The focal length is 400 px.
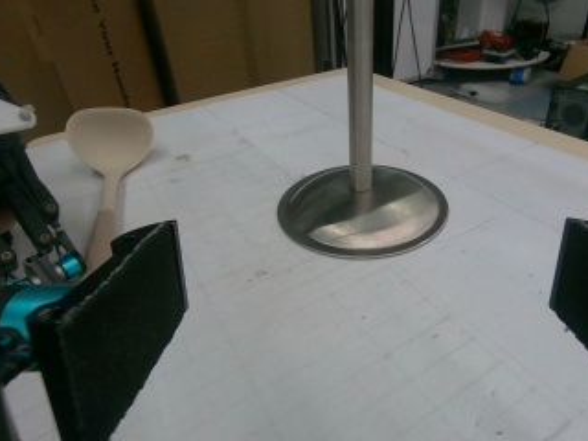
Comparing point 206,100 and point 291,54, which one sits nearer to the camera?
point 206,100

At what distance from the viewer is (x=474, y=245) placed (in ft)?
0.953

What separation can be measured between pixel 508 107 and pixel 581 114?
96.6 centimetres

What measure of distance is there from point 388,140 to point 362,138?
160mm

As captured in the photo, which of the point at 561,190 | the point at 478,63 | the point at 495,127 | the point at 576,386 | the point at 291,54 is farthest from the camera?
the point at 478,63

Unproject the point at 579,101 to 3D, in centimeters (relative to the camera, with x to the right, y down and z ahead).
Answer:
(109.0, -45.3, 143.3)

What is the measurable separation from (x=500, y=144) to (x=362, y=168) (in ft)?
0.652

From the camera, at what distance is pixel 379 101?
57.9 centimetres

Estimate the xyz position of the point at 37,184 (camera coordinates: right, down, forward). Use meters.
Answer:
(-0.168, -0.024, 0.275)

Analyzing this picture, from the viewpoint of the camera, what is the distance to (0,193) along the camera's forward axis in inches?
10.62

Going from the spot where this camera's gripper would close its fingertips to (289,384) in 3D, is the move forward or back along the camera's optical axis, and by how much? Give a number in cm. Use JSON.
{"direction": "forward", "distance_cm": 10.3}

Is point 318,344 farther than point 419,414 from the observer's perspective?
Yes

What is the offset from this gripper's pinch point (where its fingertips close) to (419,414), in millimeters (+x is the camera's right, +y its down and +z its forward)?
(44, 89, 80)

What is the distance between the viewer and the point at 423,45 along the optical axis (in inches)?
104.62

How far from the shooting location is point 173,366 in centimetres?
23.4

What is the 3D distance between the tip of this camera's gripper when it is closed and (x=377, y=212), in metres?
0.226

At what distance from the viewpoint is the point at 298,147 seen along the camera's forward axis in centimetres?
47.2

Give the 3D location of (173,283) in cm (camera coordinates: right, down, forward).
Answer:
(-2.4, 1.3, 8.4)

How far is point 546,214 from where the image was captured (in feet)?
1.028

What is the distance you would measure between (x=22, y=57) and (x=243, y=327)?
1.488 meters

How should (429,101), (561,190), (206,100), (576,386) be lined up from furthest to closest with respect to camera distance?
1. (206,100)
2. (429,101)
3. (561,190)
4. (576,386)

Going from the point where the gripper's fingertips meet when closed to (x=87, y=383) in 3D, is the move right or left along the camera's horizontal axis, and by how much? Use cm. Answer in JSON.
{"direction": "left", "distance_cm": 4.7}

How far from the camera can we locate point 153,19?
160.8 centimetres

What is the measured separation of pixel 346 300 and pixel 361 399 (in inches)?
2.77

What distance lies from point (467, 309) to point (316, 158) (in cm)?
25.0

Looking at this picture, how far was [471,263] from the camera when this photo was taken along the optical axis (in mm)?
275

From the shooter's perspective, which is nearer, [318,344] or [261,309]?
[318,344]
